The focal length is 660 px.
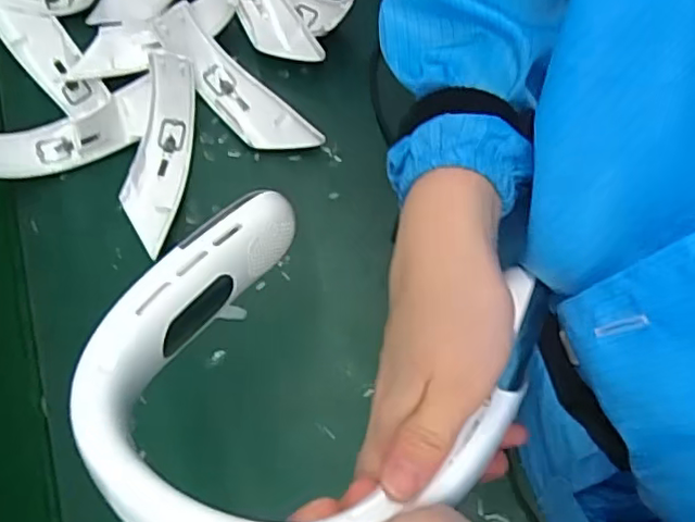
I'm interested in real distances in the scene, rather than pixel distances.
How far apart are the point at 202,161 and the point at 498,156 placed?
1.285ft

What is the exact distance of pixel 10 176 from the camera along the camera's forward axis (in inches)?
23.10

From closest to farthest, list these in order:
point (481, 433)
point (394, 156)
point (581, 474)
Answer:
point (481, 433) < point (394, 156) < point (581, 474)

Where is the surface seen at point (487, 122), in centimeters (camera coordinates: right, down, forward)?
(6.0, -5.9, 27.8)

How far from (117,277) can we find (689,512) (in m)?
0.482

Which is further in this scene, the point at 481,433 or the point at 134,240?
the point at 134,240

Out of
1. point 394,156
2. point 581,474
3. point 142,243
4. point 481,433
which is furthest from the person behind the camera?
point 142,243

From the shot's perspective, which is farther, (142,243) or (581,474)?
(142,243)

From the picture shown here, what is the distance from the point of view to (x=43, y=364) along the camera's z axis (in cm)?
58.4

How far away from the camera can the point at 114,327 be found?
0.325m

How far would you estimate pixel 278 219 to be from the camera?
0.404m

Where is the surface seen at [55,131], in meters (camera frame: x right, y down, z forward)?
(-0.268, -0.120, 0.611)

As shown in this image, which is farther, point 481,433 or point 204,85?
point 204,85

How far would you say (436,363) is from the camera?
0.258m

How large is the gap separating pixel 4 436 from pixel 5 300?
0.389 ft

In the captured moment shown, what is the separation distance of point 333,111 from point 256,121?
0.072 m

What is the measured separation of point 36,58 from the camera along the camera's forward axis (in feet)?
2.058

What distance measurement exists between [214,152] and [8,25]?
0.230 meters

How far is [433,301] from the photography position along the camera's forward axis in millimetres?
261

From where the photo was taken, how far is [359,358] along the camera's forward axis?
566 millimetres

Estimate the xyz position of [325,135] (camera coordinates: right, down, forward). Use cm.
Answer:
(-2.0, -11.4, 59.7)

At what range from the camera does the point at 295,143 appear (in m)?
0.596

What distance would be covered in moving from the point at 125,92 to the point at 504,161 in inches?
17.56
